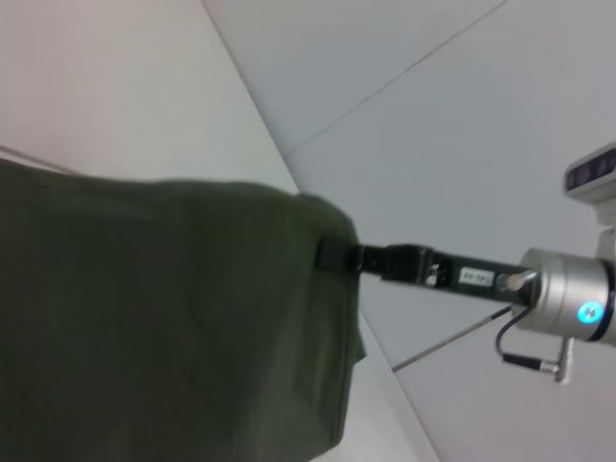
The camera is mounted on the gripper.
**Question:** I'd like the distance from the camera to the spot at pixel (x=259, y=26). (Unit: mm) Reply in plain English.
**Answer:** The depth of the spot at pixel (x=259, y=26) is 1026 millimetres.

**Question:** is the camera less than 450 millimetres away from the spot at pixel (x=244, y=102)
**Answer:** No

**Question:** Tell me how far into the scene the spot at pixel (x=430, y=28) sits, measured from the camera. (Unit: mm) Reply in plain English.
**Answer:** The distance from the camera to the spot at pixel (x=430, y=28) is 894 millimetres.

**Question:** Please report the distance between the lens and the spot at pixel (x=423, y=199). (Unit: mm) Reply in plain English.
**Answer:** Along the camera's viewing axis, the spot at pixel (x=423, y=199) is 872 millimetres out.

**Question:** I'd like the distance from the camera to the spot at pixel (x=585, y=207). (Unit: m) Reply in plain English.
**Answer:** From the viewpoint of this photo, the spot at pixel (x=585, y=207) is 0.775 metres away.

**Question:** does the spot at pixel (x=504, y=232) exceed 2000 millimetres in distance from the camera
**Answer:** No

